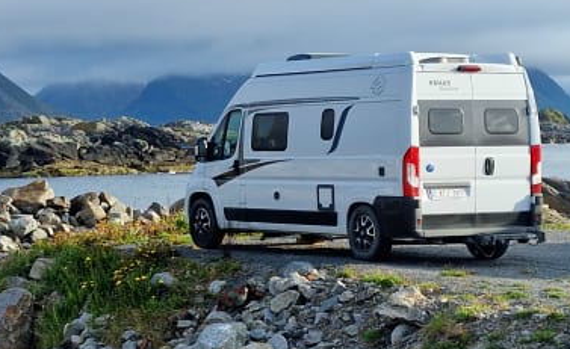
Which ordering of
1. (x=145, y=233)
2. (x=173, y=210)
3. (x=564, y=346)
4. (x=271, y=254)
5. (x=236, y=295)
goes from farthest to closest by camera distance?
(x=173, y=210), (x=145, y=233), (x=271, y=254), (x=236, y=295), (x=564, y=346)

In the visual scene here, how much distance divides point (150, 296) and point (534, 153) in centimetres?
616

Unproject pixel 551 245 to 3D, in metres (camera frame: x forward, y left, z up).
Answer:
(19.62, -4.53, -1.20)

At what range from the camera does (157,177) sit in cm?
7132

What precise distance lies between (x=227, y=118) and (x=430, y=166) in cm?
381

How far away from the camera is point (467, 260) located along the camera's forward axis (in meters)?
17.1

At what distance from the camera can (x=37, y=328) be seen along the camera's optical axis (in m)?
15.6

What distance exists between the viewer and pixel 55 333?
15.3 metres

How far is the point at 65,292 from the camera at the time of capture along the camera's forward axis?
16.3 m

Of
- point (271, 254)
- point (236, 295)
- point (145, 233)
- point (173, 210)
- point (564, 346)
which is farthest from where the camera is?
point (173, 210)

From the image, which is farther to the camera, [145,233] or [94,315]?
[145,233]

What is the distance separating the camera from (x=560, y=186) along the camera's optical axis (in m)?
37.1

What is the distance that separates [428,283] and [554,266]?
324cm

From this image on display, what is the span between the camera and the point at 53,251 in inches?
702

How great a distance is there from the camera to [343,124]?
1647cm

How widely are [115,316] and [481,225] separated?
5.45 m

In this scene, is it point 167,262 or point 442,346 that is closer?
point 442,346

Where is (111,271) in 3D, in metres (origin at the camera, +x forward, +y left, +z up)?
(16.17, 2.53, -1.42)

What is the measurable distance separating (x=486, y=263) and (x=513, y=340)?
564cm

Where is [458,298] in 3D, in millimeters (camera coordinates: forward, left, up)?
(12779, -1933, -1381)

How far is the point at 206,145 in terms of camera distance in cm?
1824

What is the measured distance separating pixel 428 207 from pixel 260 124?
3263 millimetres

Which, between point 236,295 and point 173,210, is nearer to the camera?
point 236,295
